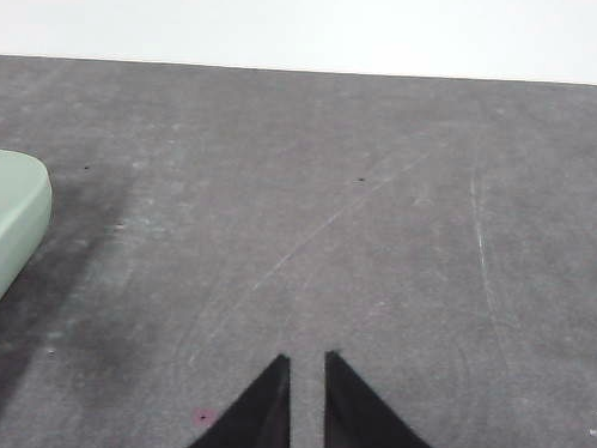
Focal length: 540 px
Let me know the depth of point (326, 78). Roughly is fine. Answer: Approx. 26 in.
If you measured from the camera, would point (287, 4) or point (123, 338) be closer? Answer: Point (123, 338).
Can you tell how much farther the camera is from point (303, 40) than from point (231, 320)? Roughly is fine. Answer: Approx. 14 in.
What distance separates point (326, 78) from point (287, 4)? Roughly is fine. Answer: Approx. 4 in.
